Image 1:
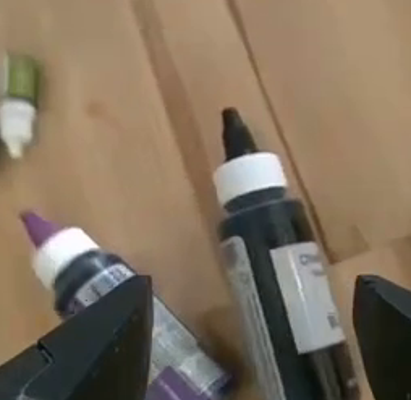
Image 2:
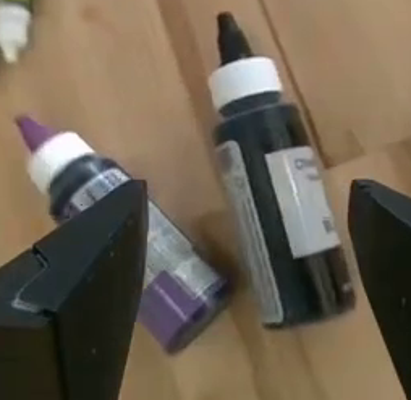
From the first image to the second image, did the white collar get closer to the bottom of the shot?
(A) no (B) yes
A
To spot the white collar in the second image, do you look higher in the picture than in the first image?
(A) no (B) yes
B
